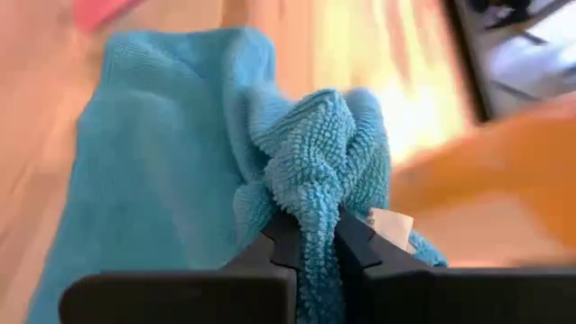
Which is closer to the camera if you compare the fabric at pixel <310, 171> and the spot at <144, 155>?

fabric at pixel <310, 171>

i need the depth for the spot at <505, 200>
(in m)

0.16

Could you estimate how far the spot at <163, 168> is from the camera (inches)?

8

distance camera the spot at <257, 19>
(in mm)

282

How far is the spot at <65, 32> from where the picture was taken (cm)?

20

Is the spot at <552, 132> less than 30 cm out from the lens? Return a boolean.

True

